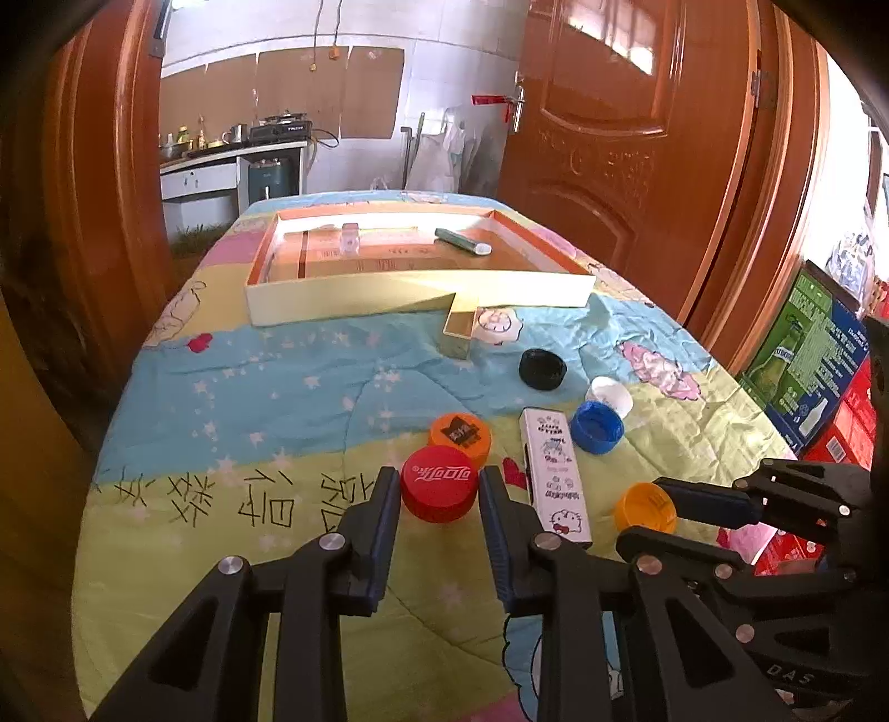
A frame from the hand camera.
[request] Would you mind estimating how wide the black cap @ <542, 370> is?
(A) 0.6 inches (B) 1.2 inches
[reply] (B)
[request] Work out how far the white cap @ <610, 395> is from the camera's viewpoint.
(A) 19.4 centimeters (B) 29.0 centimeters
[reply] (A)
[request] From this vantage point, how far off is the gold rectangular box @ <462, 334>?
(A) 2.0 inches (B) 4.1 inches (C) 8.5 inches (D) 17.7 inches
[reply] (C)
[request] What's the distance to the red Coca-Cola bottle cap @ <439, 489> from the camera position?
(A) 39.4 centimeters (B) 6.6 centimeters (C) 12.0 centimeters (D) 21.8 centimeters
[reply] (C)
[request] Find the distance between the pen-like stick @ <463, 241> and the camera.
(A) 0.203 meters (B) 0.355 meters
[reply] (B)
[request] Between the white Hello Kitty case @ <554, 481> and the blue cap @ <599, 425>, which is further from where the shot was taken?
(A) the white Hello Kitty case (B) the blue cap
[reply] (B)
